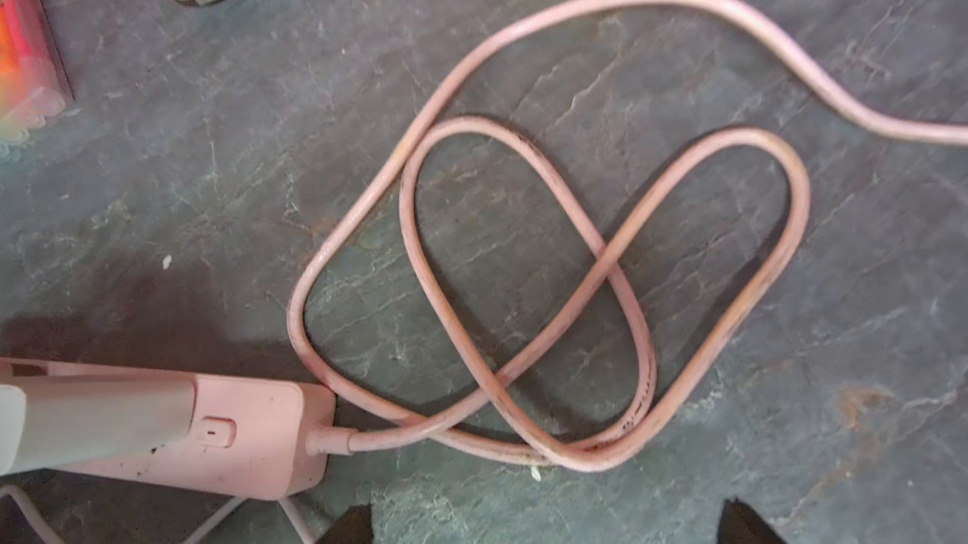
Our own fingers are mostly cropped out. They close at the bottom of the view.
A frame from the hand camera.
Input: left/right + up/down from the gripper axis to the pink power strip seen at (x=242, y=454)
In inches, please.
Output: left: 4.9; down: 2.3
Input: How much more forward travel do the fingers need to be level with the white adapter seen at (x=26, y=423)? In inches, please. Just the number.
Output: 1.7
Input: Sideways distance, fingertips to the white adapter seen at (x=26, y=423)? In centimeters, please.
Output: left: 16.2
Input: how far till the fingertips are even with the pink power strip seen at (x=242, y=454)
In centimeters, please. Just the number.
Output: 7.5
